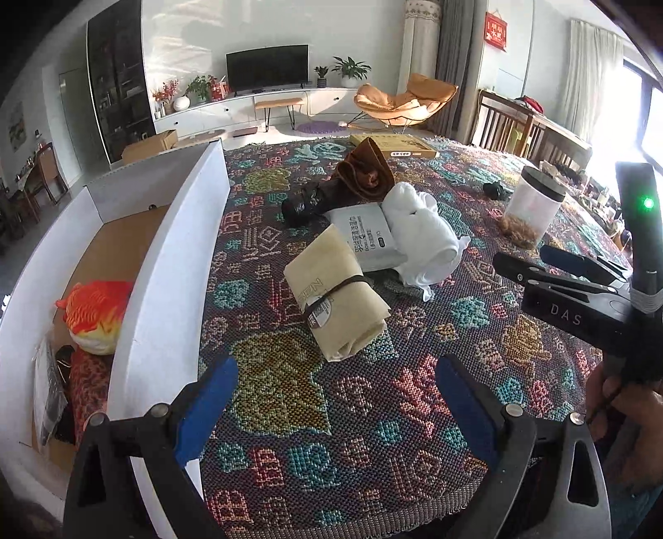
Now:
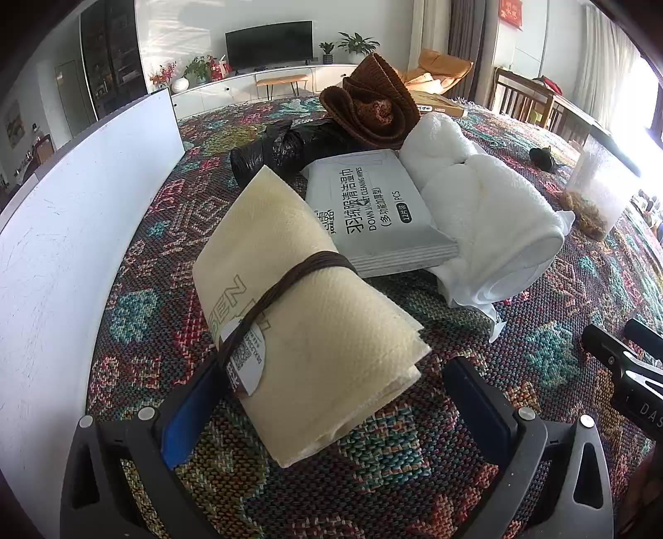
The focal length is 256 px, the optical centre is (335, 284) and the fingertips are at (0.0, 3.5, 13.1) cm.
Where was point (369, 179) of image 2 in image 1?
[364, 223]
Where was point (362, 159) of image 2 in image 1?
[360, 210]
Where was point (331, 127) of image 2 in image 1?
[340, 185]
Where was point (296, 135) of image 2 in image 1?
[321, 192]
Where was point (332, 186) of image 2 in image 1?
[345, 227]
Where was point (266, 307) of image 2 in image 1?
[332, 293]
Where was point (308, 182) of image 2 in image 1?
[330, 223]
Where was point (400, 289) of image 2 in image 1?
[380, 278]
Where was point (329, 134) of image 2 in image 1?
[339, 189]
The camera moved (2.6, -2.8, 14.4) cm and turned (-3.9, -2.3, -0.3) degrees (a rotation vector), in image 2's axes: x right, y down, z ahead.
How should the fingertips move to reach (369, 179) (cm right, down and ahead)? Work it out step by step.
In image 1: (364, 223)
Lens distortion: too large to triangulate
Depth by eye: about 14.6 cm
Right of the camera: about 2.0 cm
Down from the camera: about -6.4 cm
From the fingertips = (right, down, depth) - fingertips = (2.0, -6.4, 14.6) - (0.0, 3.5, 13.1) = (2.0, -9.9, 1.5) cm
Would closing now pinch that exact spot? no
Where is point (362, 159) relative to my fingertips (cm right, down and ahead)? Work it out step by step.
In image 1: (360, 210)
Lens distortion: too large to triangulate
Depth by eye: about 16.3 cm
Right of the camera: about 1.9 cm
Down from the camera: about -8.7 cm
From the fingertips = (right, down, depth) - fingertips = (1.9, -8.7, 16.3) - (0.0, 3.5, 13.1) = (1.9, -12.2, 3.2) cm
Would closing now pinch that exact spot? no
